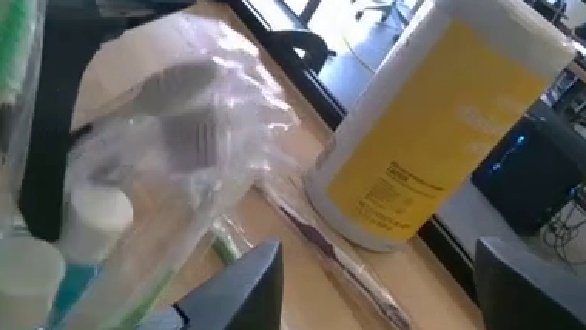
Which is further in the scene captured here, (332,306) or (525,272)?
(332,306)

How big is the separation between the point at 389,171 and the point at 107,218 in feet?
0.773

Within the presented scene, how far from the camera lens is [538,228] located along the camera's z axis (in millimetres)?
2740

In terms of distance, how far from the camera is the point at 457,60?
325 millimetres

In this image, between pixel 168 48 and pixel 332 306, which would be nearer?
pixel 332 306

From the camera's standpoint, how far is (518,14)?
302 mm

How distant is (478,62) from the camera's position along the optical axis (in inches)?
12.58

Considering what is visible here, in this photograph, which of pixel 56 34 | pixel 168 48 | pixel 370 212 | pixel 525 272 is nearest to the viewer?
pixel 525 272

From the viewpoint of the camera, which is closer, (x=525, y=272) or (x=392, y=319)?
(x=525, y=272)

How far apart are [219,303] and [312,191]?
341mm

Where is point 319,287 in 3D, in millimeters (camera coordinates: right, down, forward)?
(19, 84, 343)

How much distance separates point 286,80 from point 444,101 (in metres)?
0.271

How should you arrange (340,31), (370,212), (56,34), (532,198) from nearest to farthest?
(56,34) → (370,212) → (532,198) → (340,31)

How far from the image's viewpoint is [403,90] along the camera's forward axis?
1.147ft

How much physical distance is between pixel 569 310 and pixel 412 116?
0.291 meters

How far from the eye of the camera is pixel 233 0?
65.7 cm

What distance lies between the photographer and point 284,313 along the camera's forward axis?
1.014 ft

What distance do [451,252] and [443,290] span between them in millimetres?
43

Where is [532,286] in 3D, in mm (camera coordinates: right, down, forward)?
(39, 20, 77)

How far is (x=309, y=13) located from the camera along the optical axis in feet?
11.381

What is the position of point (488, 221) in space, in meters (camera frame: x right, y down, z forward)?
(1.069, 0.308, 2.642)

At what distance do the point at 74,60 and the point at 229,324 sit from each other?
0.130m

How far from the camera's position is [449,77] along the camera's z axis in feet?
1.084
